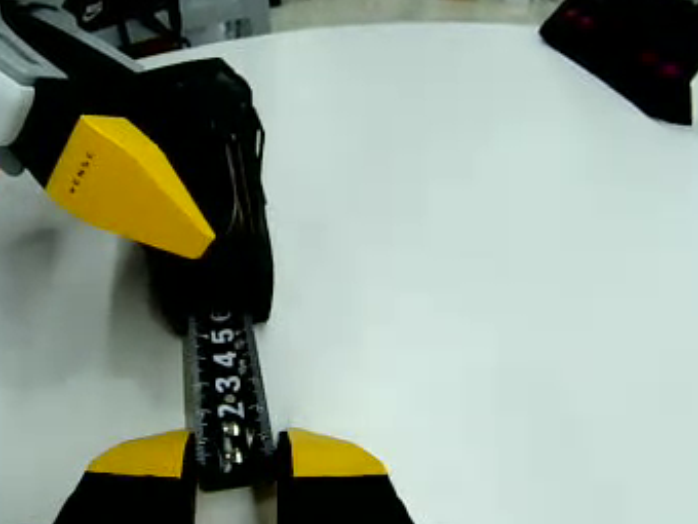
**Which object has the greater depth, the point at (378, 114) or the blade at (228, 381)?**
The point at (378, 114)

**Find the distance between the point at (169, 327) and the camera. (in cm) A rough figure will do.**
17 cm

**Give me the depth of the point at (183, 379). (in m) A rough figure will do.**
0.15 m

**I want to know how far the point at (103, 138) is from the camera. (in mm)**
106 mm

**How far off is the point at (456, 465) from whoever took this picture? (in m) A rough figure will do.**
0.13 m

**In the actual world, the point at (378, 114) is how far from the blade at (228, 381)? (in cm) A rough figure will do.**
23 cm

